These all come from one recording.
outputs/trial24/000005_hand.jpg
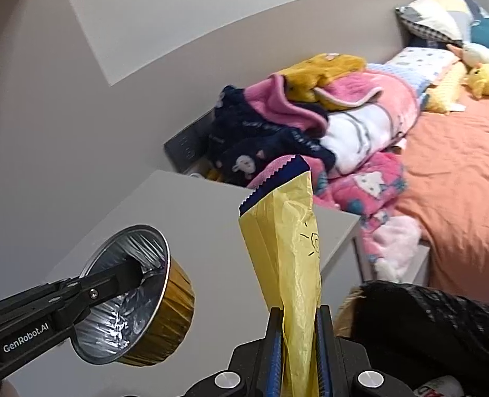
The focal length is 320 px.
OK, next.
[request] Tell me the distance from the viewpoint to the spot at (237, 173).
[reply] 66.0 centimeters
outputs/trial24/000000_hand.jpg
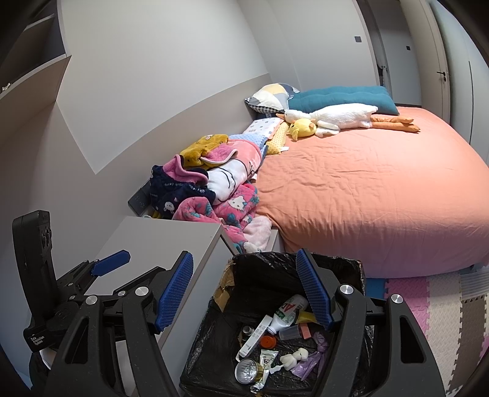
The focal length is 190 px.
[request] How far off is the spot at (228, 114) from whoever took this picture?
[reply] 132.9 centimeters
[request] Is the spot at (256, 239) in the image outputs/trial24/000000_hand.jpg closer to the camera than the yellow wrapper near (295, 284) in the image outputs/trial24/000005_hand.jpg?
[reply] no
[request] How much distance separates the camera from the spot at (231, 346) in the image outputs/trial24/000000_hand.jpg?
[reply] 41.3 centimeters
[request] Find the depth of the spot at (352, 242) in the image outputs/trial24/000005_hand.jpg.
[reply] 35.7 centimeters
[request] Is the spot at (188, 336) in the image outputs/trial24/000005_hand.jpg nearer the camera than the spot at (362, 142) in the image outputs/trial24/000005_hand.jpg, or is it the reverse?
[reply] the spot at (188, 336) in the image outputs/trial24/000005_hand.jpg
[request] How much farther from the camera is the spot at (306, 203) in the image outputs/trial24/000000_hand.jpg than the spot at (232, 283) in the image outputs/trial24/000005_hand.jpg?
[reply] 42.7 centimeters
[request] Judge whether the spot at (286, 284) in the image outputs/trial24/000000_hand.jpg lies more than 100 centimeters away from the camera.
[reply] no
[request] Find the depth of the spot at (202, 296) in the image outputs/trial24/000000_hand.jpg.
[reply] 36.0 centimeters
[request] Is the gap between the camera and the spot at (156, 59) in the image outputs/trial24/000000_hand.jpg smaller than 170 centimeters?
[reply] yes
